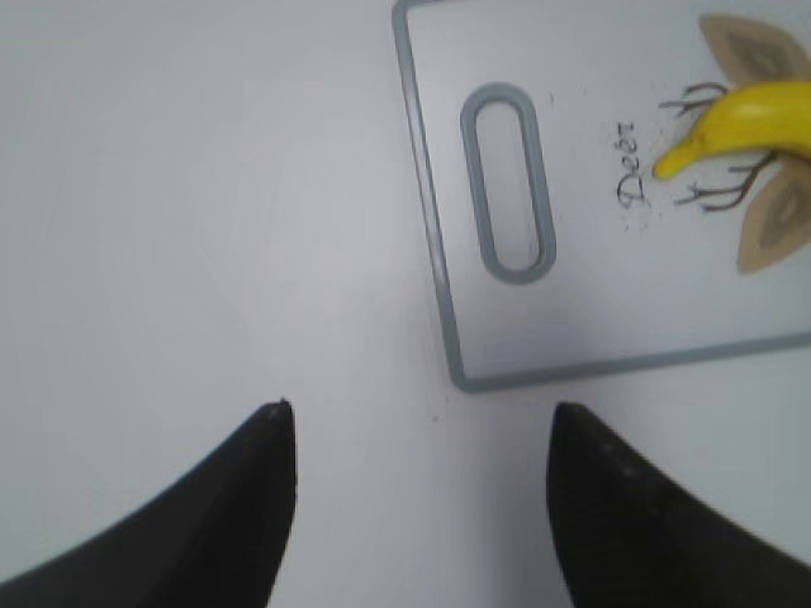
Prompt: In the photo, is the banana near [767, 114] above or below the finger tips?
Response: The banana near [767, 114] appears above the finger tips in the photo.

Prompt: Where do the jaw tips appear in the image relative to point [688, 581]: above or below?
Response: The jaw tips appear above point [688, 581] in the image.

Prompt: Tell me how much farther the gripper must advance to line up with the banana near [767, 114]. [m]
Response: 0.206 m ahead.

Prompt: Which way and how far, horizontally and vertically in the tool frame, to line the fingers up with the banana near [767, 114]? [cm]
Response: The gripper should go 16.6 cm right and 4.5 cm up.

